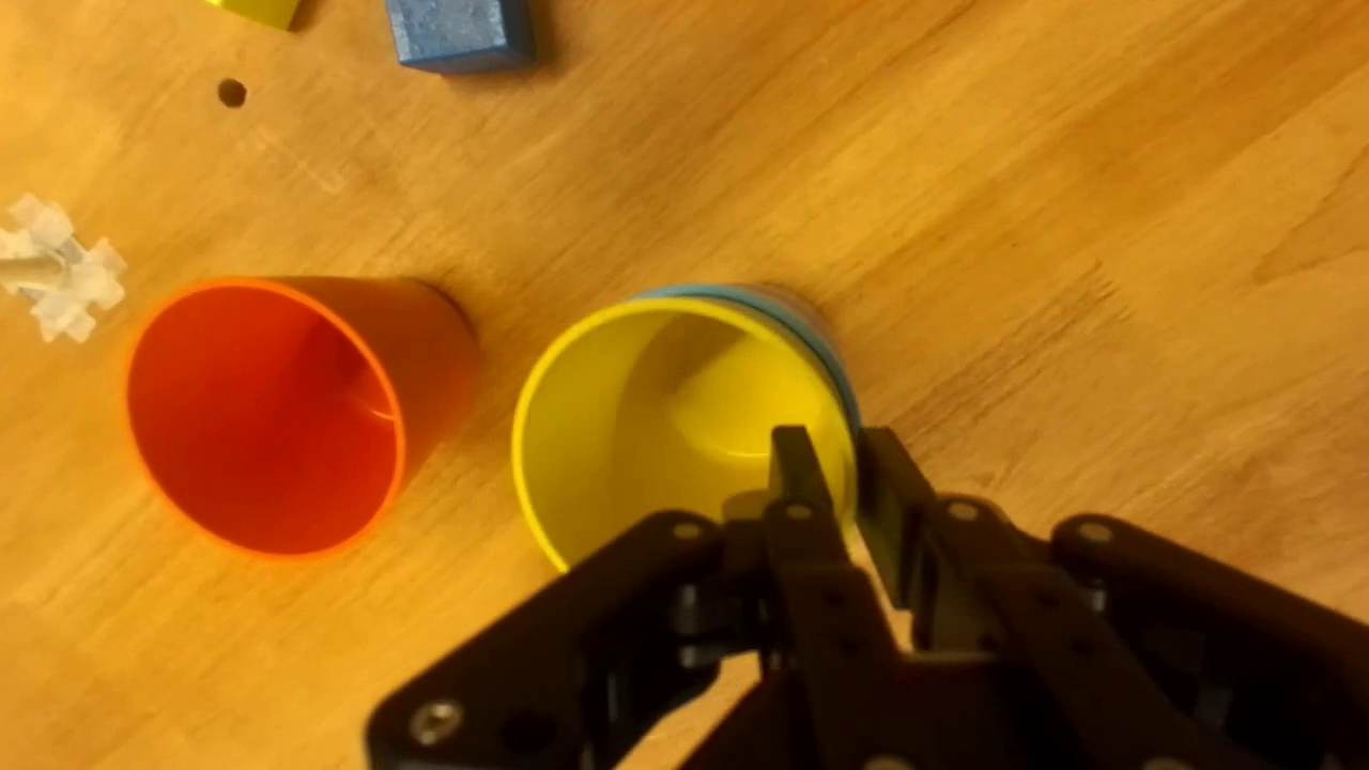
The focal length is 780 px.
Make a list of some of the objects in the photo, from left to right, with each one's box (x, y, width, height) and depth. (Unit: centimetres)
white tape piece: [0, 195, 127, 147]; 29.3 cm
orange cup: [126, 277, 351, 280]; 26.0 cm

